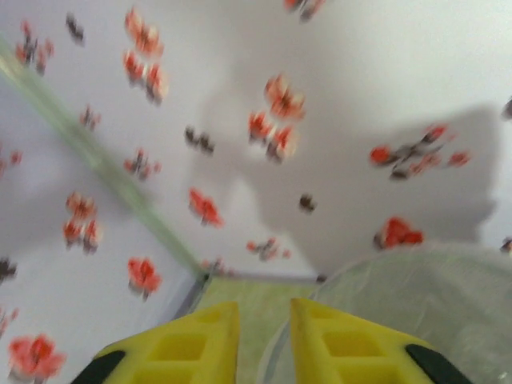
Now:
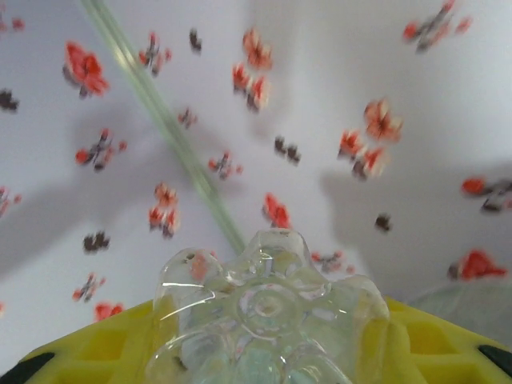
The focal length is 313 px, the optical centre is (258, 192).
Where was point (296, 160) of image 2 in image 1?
[210, 150]
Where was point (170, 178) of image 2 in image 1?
[83, 186]
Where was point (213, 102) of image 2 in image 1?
[111, 96]
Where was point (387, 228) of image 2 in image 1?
[311, 208]
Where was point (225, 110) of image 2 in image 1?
[126, 105]
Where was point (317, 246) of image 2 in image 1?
[250, 235]
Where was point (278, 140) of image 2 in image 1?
[188, 131]
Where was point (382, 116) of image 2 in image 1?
[282, 93]
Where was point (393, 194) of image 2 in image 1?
[309, 173]
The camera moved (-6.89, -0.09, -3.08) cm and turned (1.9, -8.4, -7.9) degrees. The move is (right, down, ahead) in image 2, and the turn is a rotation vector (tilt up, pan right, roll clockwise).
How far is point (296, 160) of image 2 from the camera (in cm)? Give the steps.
Same point in image 1: (210, 150)
Lens distortion: small
Corrected for the turn = (210, 150) rotated by (-1.9, 8.4, 7.9) degrees = (262, 158)
Parallax in x = 262 - 296 = -34 px
Pixels from centre = 262 - 258 = 4 px
Depth = (focal length * move right - pixels from centre * move ahead) / parallax = (313 * (-6.89) - 4 * (-3.08)) / (-34) = (-2156.57 - (-12.32)) / (-34) = -2144.25 / (-34) = 63.1 cm
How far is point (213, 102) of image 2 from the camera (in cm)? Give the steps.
Same point in image 1: (111, 96)
Lens distortion: small
Corrected for the turn = (111, 96) rotated by (-1.9, 8.4, 7.9) degrees = (177, 97)
Parallax in x = 177 - 213 = -36 px
Pixels from centre = 177 - 258 = -81 px
Depth = (focal length * move right - pixels from centre * move ahead) / parallax = (313 * (-6.89) - (-81) * (-3.08)) / (-36) = (-2156.57 - 249.48) / (-36) = -2406.05 / (-36) = 66.8 cm
